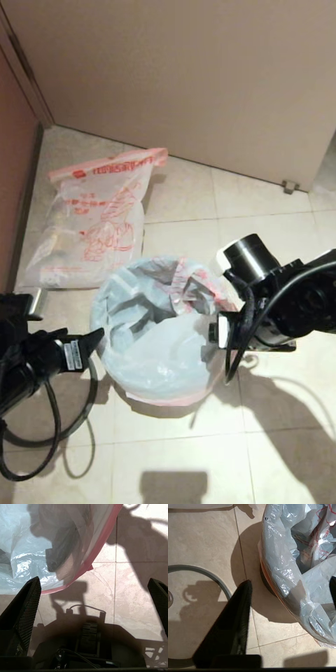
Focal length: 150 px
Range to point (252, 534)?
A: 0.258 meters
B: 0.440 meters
B

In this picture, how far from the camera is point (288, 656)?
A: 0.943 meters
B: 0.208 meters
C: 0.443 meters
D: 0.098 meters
C

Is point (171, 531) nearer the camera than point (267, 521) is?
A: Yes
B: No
B

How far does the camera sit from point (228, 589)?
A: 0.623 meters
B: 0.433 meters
B

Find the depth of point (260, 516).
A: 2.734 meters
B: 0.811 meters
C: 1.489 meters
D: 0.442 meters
D

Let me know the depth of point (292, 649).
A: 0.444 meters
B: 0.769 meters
A

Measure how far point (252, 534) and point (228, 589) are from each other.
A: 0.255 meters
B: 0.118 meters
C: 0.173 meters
C

